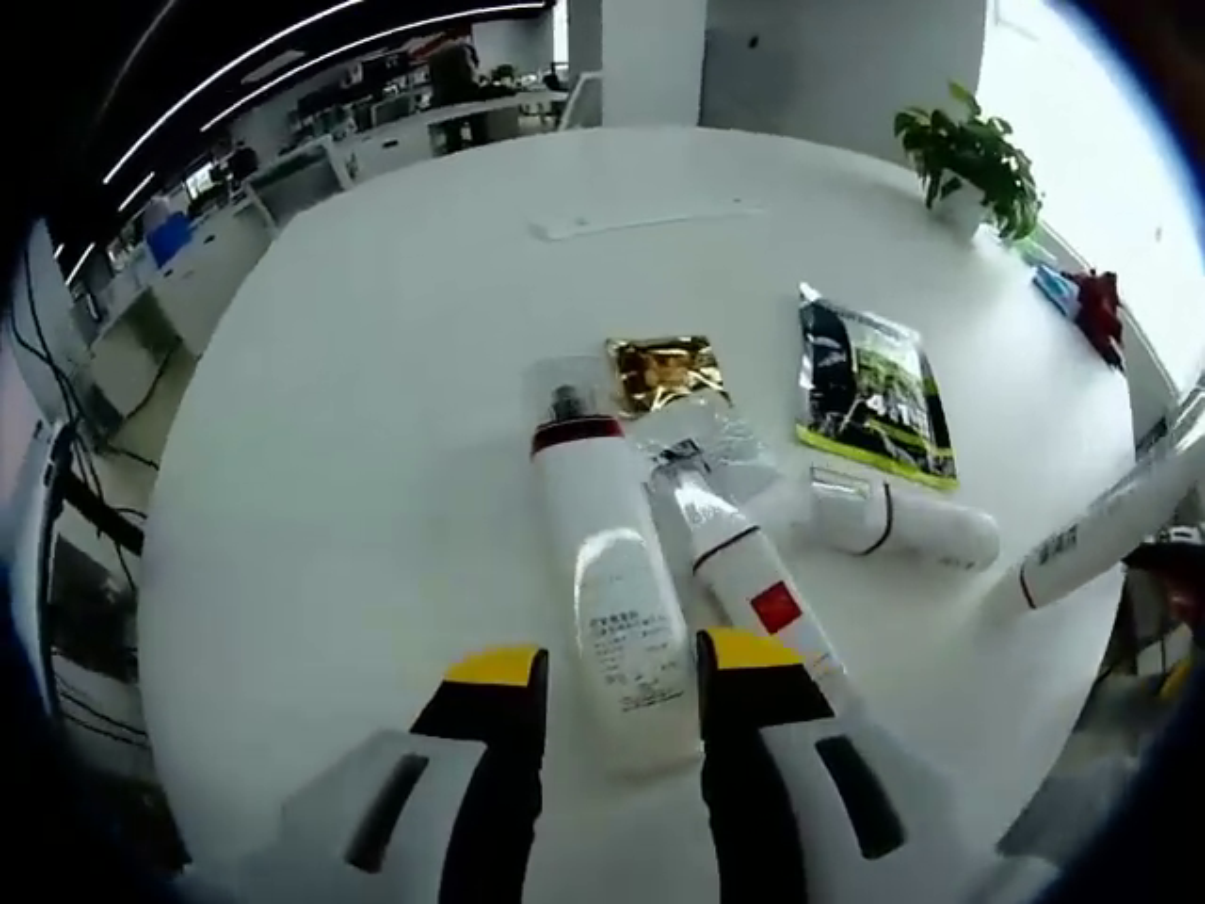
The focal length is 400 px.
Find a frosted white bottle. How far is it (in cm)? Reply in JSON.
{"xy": [633, 639], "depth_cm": 11.4}
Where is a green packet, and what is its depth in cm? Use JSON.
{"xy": [868, 387], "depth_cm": 21.5}
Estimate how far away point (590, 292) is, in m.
0.27
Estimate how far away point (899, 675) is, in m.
0.12
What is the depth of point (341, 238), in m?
0.40
